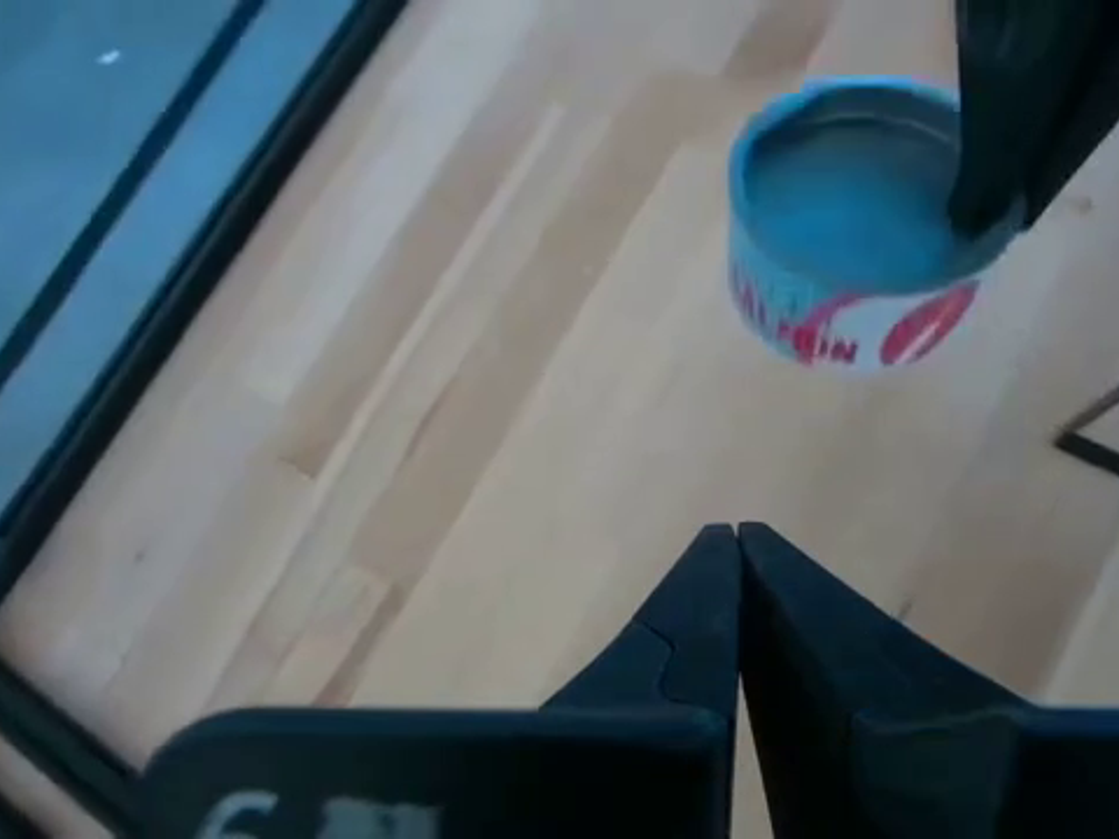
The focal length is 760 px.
### I'd like to know the width of the can. (in centimeters) Spell it out.
six centimetres

### Camera-to-can range (centimeters)? Spell it out.
seventeen centimetres

